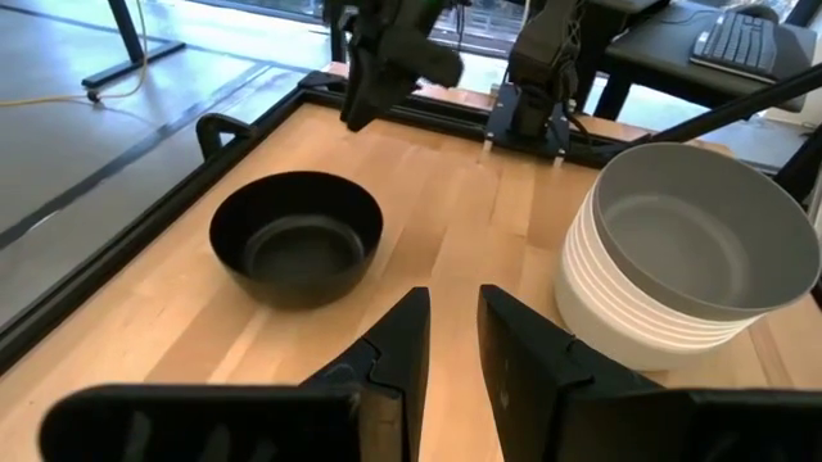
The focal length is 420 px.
Before grasping the grey bowl at [709, 236], should you move the gripper right? -> yes
What's the spacing between the jaw tips and the black bowl at [296, 231], in centimeters? Round it. -> approximately 38 cm
After a 40 cm push forward along its pointing axis, is the end effector still shy of the grey bowl at [709, 236]? -> no
